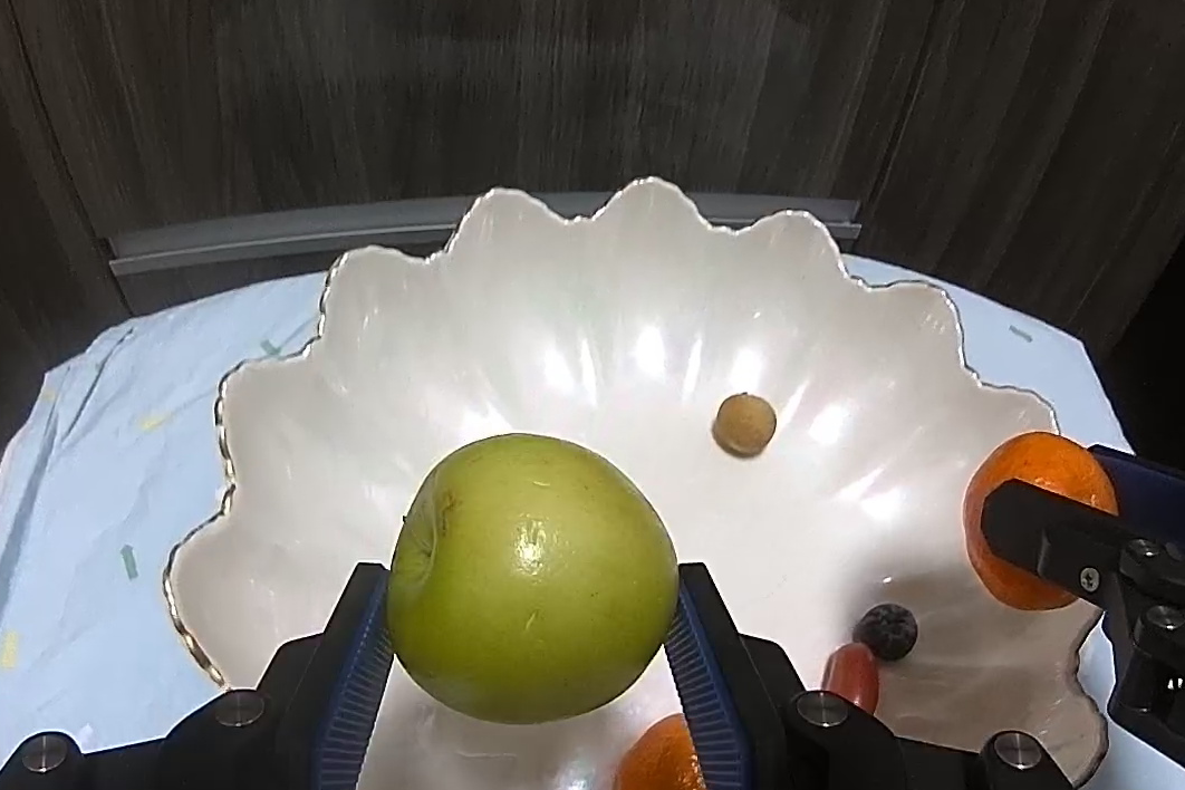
[request] Calculate the distance from the blueberry at 886,630 to the small olive-coloured fruit at 744,424. Answer in cm.
[reply] 9.4 cm
[request] Looking at this photo, what's the depth of the green apple at 533,580, in cm?
[reply] 9.2 cm
[request] Does the green apple at 533,580 fit in 3 cm of space side to side?
[reply] No
[request] What's the range from the camera to the small olive-coloured fruit at 744,424, in cm?
[reply] 25.0 cm
